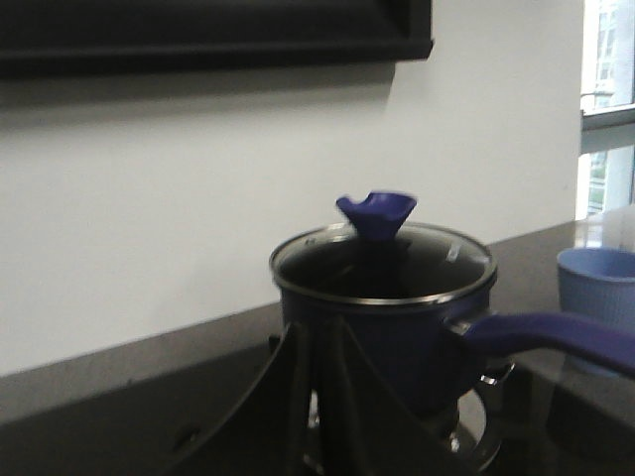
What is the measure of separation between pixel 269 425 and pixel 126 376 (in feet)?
1.648

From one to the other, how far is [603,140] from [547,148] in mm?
823

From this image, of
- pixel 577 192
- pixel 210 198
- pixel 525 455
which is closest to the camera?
pixel 525 455

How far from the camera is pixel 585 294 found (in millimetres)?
444

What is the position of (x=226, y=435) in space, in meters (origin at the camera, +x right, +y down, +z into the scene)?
(-0.011, 0.027, 0.061)

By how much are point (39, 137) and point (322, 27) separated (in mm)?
317

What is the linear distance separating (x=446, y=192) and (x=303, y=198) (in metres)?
0.245

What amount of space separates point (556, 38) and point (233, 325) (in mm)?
657

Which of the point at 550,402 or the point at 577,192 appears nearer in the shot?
the point at 550,402

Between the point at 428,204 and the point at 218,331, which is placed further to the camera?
the point at 428,204

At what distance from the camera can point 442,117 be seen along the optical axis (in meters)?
0.711

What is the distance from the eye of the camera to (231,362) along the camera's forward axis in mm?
515

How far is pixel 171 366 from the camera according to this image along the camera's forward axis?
1.702ft

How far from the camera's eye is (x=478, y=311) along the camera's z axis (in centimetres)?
31.9

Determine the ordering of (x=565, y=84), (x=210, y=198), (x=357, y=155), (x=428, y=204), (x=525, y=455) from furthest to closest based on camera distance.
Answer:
(x=565, y=84)
(x=428, y=204)
(x=357, y=155)
(x=210, y=198)
(x=525, y=455)

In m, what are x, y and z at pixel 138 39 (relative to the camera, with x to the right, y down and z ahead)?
(-0.168, -0.167, 0.459)

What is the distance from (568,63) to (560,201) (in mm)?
235

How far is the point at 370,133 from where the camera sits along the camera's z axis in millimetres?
662

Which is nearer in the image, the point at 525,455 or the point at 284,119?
the point at 525,455

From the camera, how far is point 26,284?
50.8 cm

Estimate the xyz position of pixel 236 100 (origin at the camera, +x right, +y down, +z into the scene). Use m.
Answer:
(-0.094, -0.136, 0.566)

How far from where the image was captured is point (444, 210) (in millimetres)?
755

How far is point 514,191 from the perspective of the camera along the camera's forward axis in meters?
0.816
